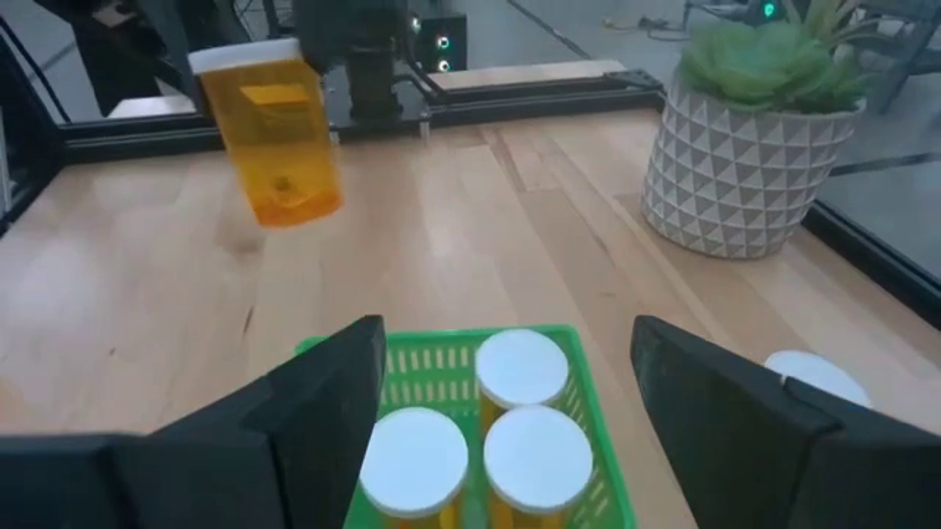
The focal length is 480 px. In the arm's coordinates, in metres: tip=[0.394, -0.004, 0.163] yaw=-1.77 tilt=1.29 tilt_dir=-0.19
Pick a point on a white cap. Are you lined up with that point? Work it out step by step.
White cap: at (537, 448)
Spot straight below the gripper: below the picture
Error right in the picture ~ 0.016 m
Error up in the picture ~ 0.035 m
Picture right, in the arm's axes = (cos(yaw), sin(yaw)) = (cos(-1.77), sin(-1.77)) = (-0.198, -0.980)
Picture up, in the arm's axes = (-sin(yaw), cos(yaw)) = (0.980, -0.198)
Move = error right * picture right + error up * picture up = 0.016 * (-0.198, -0.980) + 0.035 * (0.980, -0.198) = (0.031, -0.023) m
New position = tip + move = (0.394, -0.004) + (0.031, -0.023) = (0.425, -0.027) m
Distance to move = sqrt(0.031**2 + (-0.023)**2) = 0.039 m
Lined up (within 0.02 m)? 0.039 >= 0.02, so no
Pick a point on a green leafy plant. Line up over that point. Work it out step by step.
Green leafy plant: at (766, 66)
Spot straight below the gripper: below the picture
Error right in the picture ~ 0.191 m
Error up in the picture ~ 0.258 m
Picture right, in the arm's axes = (cos(yaw), sin(yaw)) = (cos(-1.77), sin(-1.77)) = (-0.198, -0.980)
Picture up, in the arm's axes = (-sin(yaw), cos(yaw)) = (0.980, -0.198)
Move = error right * picture right + error up * picture up = 0.191 * (-0.198, -0.980) + 0.258 * (0.980, -0.198) = (0.215, -0.238) m
New position = tip + move = (0.394, -0.004) + (0.215, -0.238) = (0.609, -0.242) m
Distance to move = sqrt(0.215**2 + (-0.238)**2) = 0.321 m
Lined up to begin with (within 0.02 m)? 0.321 >= 0.02, so no
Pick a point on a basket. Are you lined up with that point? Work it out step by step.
Basket: at (430, 357)
Spot straight below the gripper: below the picture
Error right in the picture ~ -0.034 m
Error up in the picture ~ 0.109 m
Picture right, in the arm's axes = (cos(yaw), sin(yaw)) = (cos(-1.77), sin(-1.77)) = (-0.198, -0.980)
Picture up, in the arm's axes = (-sin(yaw), cos(yaw)) = (0.980, -0.198)
Move = error right * picture right + error up * picture up = -0.034 * (-0.198, -0.980) + 0.109 * (0.980, -0.198) = (0.114, 0.012) m
New position = tip + move = (0.394, -0.004) + (0.114, 0.012) = (0.508, 0.008) m
Distance to move = sqrt(0.114**2 + 0.012**2) = 0.115 m
Lined up (within 0.02 m)? 0.115 >= 0.02, so no
